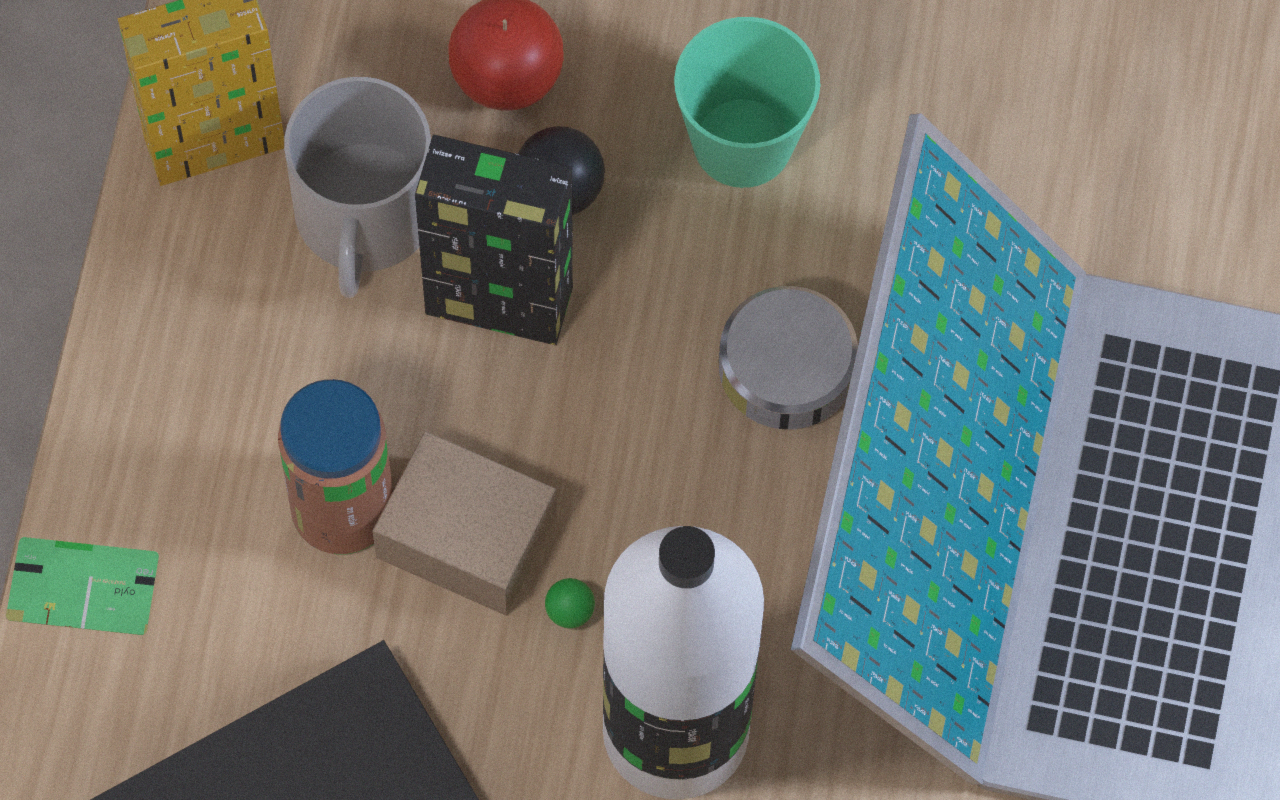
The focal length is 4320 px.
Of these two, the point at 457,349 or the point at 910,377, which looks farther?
the point at 457,349

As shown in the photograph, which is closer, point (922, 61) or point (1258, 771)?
point (1258, 771)

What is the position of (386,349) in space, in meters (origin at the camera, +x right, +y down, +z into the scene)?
(-0.157, -0.031, 2.684)

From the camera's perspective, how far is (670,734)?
2459 millimetres

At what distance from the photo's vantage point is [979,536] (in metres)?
2.579

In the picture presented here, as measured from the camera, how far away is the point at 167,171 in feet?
8.882

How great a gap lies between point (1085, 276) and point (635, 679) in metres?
0.472

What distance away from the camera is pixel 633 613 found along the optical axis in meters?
2.351

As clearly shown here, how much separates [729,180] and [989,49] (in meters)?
0.195

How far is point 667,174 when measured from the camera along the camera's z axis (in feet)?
8.959

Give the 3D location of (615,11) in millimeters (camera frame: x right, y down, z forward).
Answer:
(-16, -249, 2773)

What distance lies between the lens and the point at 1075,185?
2.731m

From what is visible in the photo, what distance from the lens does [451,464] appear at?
2.602m

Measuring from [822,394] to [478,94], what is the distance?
292mm

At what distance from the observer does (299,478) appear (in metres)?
2.523

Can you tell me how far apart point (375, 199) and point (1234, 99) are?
550mm

